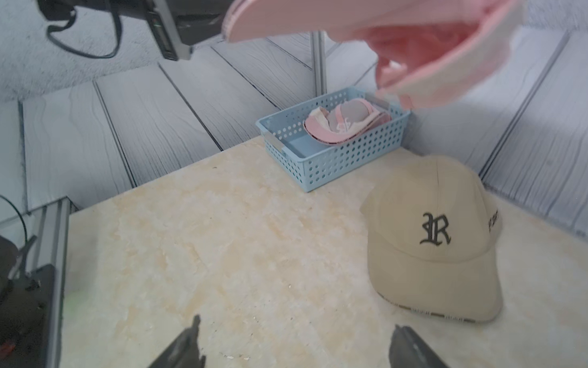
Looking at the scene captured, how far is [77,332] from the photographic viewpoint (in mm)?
385

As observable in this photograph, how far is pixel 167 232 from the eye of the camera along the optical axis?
0.50 metres

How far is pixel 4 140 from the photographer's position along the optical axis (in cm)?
51.3

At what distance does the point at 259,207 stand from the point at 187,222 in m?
0.14

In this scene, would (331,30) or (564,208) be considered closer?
(331,30)

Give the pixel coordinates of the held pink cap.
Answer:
[376, 1]

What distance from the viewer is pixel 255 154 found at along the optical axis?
25.76 inches

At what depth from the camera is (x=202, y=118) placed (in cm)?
69.1

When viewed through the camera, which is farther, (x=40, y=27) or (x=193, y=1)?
(x=40, y=27)

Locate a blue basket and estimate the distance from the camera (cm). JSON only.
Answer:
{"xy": [336, 163], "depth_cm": 53.3}

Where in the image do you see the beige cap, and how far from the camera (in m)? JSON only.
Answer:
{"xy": [431, 230], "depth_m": 0.357}

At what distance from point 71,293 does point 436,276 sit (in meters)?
0.55

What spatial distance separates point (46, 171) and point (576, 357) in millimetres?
889

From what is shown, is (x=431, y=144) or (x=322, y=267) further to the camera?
(x=431, y=144)

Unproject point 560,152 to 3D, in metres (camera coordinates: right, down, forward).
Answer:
(0.405, -0.045, 0.400)

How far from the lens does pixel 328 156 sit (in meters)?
0.51

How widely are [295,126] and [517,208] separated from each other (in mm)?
459

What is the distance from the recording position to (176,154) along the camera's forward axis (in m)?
0.69

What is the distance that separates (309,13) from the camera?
0.14 meters

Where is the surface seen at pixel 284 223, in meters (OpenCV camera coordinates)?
(-0.016, 0.066, 0.478)
